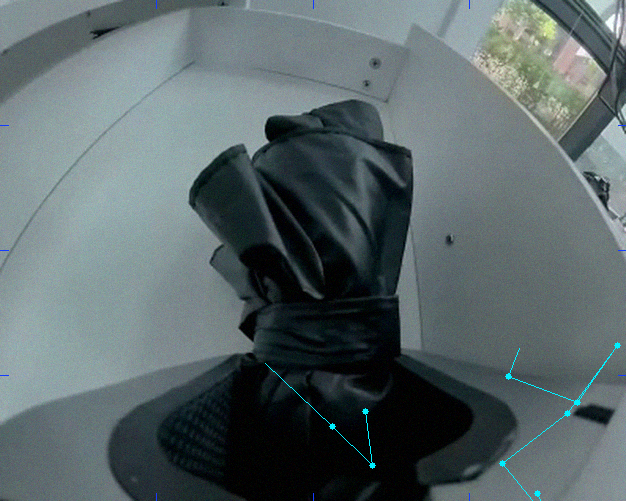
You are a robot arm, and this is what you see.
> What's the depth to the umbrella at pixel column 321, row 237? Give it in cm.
About 8.4 cm from the camera.
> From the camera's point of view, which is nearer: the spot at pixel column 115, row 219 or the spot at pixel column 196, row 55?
The spot at pixel column 115, row 219 is closer to the camera.
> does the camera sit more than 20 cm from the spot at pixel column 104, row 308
no
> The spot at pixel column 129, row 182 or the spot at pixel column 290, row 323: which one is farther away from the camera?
I'd go with the spot at pixel column 129, row 182.
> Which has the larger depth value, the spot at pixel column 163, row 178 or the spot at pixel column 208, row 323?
The spot at pixel column 163, row 178.
